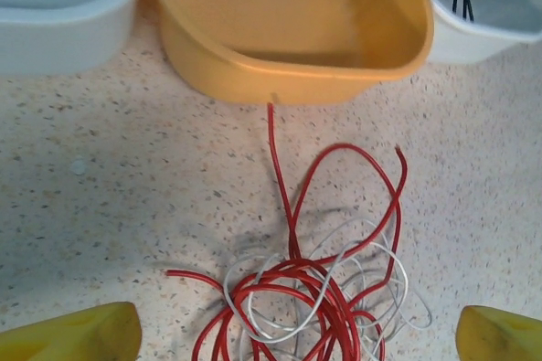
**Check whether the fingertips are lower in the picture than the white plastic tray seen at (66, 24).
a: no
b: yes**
b

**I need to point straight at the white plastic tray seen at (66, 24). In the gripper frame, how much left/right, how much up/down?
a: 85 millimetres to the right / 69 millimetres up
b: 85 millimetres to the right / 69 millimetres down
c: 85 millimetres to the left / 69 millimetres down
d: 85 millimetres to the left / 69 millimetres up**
d

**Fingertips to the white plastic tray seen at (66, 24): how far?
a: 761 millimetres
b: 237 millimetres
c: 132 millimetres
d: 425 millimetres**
c

